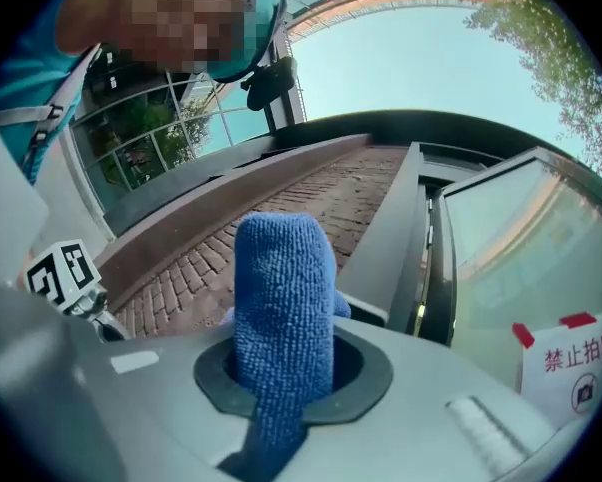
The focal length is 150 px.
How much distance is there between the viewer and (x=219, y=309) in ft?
1.412

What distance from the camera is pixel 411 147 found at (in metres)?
1.467

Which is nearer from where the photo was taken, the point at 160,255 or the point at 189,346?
the point at 189,346

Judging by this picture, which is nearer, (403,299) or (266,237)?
(266,237)

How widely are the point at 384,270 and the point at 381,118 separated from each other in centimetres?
363.9

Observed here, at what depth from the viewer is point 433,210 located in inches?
27.10

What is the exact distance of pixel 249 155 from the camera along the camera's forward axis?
12.518 ft

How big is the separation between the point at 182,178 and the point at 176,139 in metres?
1.154

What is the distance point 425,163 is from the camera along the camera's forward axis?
1094 millimetres

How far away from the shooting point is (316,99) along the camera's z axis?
3.590m

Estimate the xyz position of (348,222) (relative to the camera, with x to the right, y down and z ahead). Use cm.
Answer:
(21.9, -8.5, 67.7)

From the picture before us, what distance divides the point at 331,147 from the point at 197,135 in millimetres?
3757

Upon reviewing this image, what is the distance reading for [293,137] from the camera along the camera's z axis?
375.1 cm

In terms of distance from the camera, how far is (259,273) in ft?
0.204

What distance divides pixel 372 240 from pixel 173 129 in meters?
4.823

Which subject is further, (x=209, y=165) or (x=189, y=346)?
(x=209, y=165)

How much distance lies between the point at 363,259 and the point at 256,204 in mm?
885

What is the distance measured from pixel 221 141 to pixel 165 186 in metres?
2.006

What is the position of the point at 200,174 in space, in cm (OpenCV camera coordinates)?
(-245.5, -163.2, 310.6)

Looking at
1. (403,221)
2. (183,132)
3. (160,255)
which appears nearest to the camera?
(403,221)

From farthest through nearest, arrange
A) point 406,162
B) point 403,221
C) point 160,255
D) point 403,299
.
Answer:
point 406,162, point 160,255, point 403,221, point 403,299

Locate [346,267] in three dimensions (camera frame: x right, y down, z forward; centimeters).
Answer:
(10.3, 6.0, 33.2)

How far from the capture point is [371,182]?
1024 millimetres
